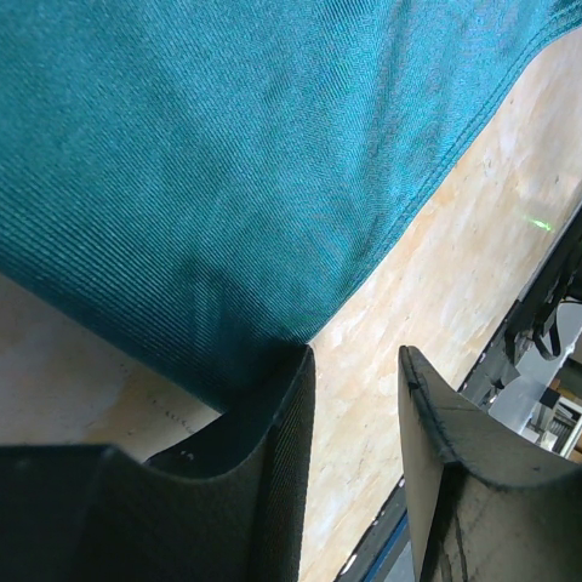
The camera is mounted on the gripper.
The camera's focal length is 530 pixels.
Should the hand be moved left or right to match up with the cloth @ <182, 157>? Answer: Left
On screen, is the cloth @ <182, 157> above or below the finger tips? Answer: Above
